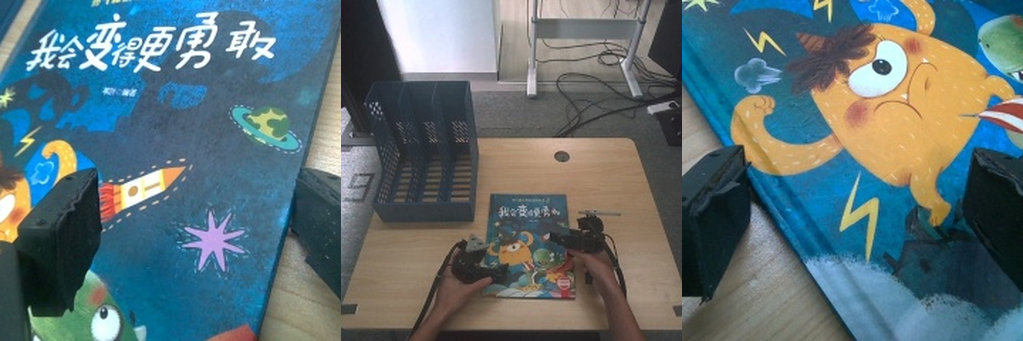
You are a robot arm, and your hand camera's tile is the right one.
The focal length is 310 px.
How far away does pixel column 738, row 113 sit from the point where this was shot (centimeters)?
10.1 centimeters

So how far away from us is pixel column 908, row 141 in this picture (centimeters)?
11.0 centimeters

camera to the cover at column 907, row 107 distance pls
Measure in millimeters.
118 millimeters

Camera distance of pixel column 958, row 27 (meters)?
0.150 meters

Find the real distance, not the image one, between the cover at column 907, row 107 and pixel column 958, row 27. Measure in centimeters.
6.3 centimeters

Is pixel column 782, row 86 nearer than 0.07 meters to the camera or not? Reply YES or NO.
NO

